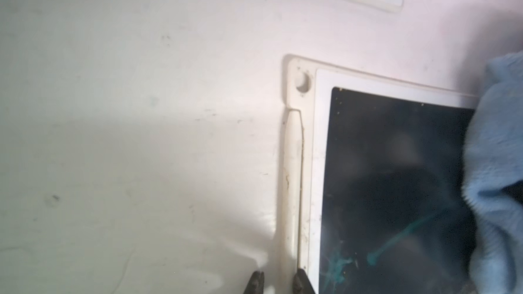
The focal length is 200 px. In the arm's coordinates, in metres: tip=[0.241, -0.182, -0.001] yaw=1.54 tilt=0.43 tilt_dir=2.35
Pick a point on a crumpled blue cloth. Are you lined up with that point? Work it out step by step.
Crumpled blue cloth: at (512, 176)
Where the gripper would land: (278, 279)
Gap right in the picture ≈ 0.137 m
Gap up in the picture ≈ 0.040 m
Picture right, in the arm's axes = (cos(yaw), sin(yaw)) = (cos(1.54), sin(1.54)) = (0.031, 1.000)
Picture up, in the arm's axes = (-sin(yaw), cos(yaw)) = (-1.000, 0.031)
Move = gap right × picture right + gap up × picture up = 0.137 × (0.031, 1.000) + 0.040 × (-1.000, 0.031) = (-0.036, 0.138) m
Goal = tip + move = (0.241, -0.182) + (-0.036, 0.138) = (0.205, -0.044) m
Length of the move = √((-0.036)² + 0.138²) = 0.143 m
Lined up (within 0.02 m)? 0.143 ≥ 0.02, so no
